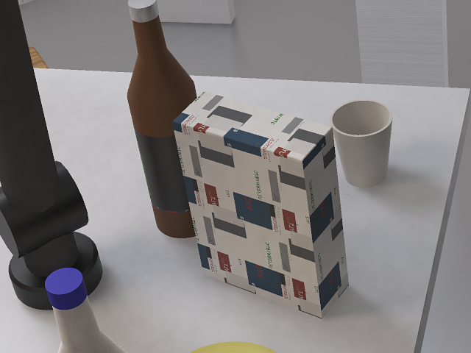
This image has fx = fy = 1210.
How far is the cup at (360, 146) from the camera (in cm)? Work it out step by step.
Real span: about 10.4 cm
Edges: (360, 99), (360, 187)
Apparent span = 187 - 99 = 88 px
Distance from the camera = focal length * real span / apparent span = 1210 * 10.4 / 88 = 143.0 cm
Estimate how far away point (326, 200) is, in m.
1.223
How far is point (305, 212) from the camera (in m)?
1.201
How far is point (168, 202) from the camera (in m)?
1.391
